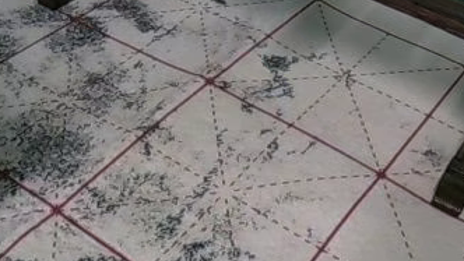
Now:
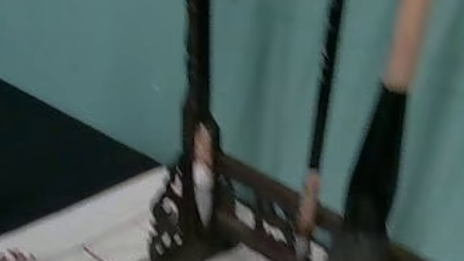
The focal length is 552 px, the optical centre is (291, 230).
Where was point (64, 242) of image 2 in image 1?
out of view
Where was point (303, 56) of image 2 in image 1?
out of view
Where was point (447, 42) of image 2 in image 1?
out of view
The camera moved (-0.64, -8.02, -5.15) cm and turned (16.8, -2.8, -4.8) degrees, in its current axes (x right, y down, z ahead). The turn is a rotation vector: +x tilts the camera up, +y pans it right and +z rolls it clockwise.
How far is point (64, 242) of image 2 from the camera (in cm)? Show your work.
Same point in image 1: out of view, so can't triangulate
Estimated depth ≈ 39.7 cm
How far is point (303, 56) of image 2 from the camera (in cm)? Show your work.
Same point in image 1: out of view, so can't triangulate
Estimated depth ≈ 40.9 cm
